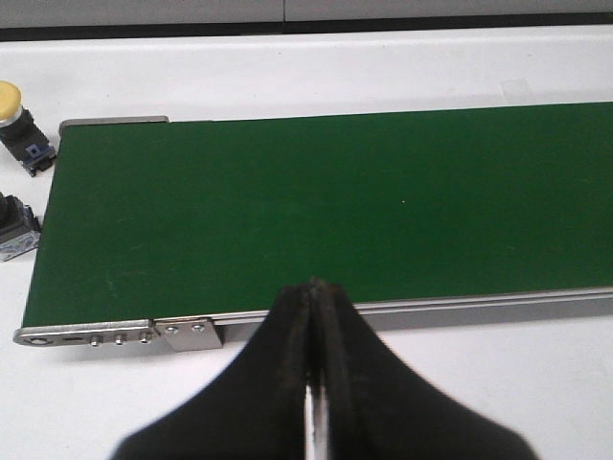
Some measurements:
Depth-wise, which is further back, the spot at pixel column 516, row 20 or the spot at pixel column 351, row 432?

The spot at pixel column 516, row 20

Depth-wise, which is further back, the spot at pixel column 307, row 309 or the spot at pixel column 125, row 322?

The spot at pixel column 125, row 322

Depth-wise, which is further back, the spot at pixel column 225, row 404 or the spot at pixel column 596, row 399?

The spot at pixel column 596, row 399

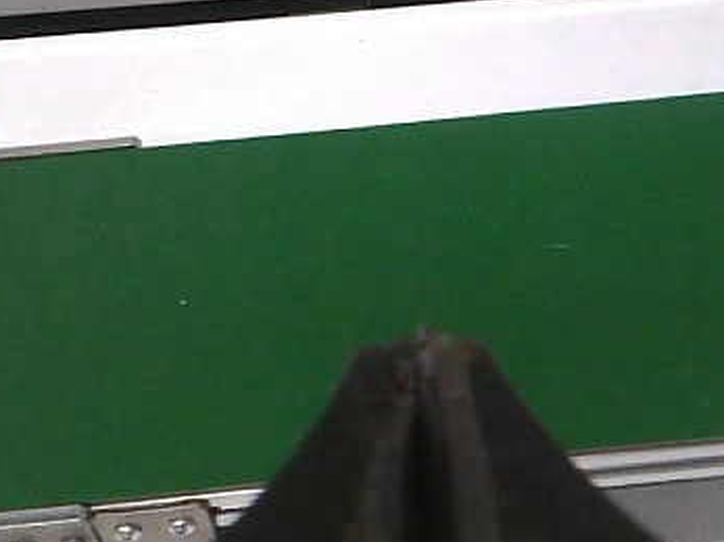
Depth-wise, which is further back, the spot at pixel column 132, row 505 or the spot at pixel column 251, row 92?

The spot at pixel column 251, row 92

Depth-wise, which is further back, the spot at pixel column 341, row 44 or the spot at pixel column 455, row 240?

The spot at pixel column 341, row 44

Depth-wise, which is further back, the spot at pixel column 336, row 422 or the spot at pixel column 21, row 526?

The spot at pixel column 21, row 526

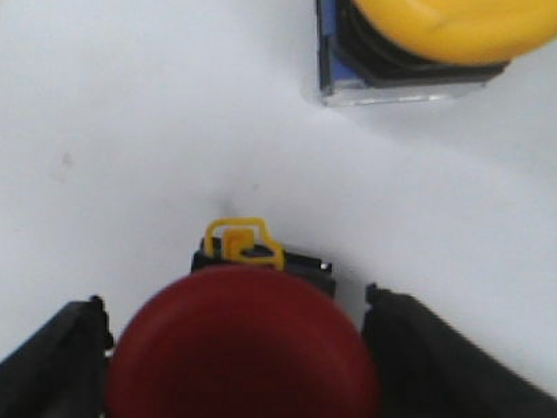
Depth-wise, which is further back, the spot at pixel column 204, row 262 or the spot at pixel column 438, row 415?

The spot at pixel column 204, row 262

Depth-wise, which is further back, the spot at pixel column 29, row 141 or the spot at pixel column 479, row 407?

The spot at pixel column 29, row 141

